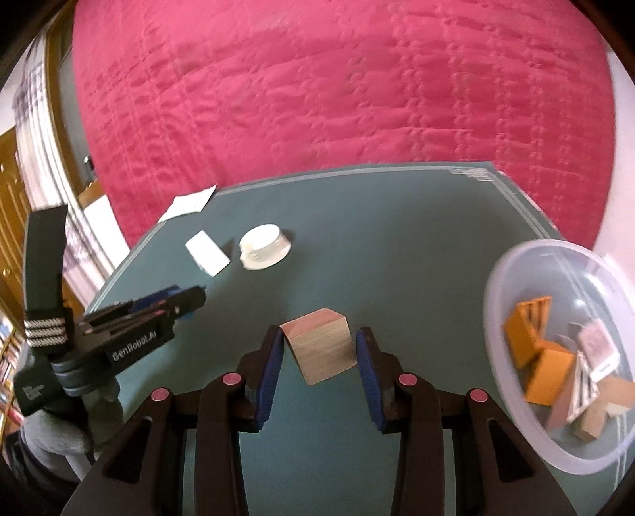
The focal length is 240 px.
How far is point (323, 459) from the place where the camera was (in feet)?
0.400

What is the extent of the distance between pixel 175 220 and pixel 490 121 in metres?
0.721

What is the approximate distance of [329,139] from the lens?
0.455m

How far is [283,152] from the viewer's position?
488 mm

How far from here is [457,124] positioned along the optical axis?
1.214 ft

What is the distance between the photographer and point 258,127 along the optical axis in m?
0.457

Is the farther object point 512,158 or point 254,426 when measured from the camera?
point 512,158

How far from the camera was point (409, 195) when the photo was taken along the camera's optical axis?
1.130 ft

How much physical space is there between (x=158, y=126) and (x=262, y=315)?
0.614 metres

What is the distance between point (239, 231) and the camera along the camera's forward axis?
367 millimetres

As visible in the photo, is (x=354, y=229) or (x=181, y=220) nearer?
(x=354, y=229)

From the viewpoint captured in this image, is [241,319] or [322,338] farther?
[241,319]

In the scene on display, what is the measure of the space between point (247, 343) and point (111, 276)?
404mm

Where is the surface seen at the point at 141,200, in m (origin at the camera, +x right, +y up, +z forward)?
(-0.570, 0.220, 0.618)

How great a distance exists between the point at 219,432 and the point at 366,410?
0.397ft

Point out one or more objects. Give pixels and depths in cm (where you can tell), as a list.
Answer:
- tan wooden cube (322, 346): 11.4 cm
- white paper (189, 206): 50.3 cm
- white wedge block (207, 252): 29.5 cm
- clear plastic bowl (500, 302)

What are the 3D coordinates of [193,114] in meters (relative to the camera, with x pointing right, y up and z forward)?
(-0.299, 0.369, 0.447)

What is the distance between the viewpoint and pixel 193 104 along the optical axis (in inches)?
16.90
